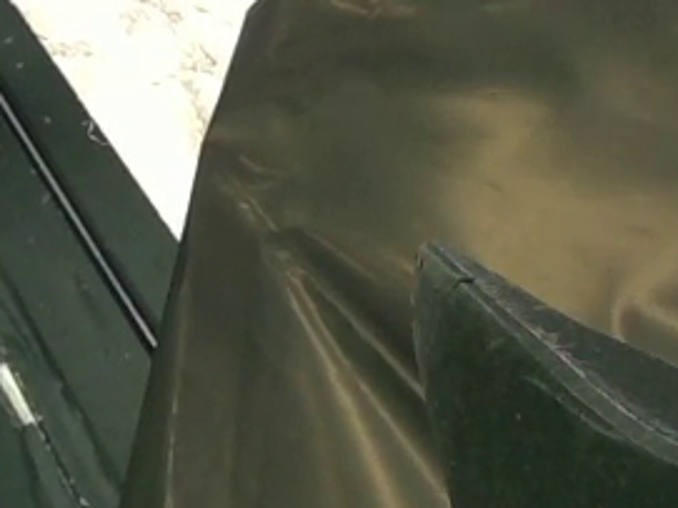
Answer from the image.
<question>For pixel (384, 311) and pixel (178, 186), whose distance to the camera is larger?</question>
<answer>Pixel (178, 186).</answer>
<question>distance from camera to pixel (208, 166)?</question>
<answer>0.426 meters.</answer>
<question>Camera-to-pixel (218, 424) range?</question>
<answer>0.410 meters.</answer>
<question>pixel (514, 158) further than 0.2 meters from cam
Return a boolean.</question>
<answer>True</answer>
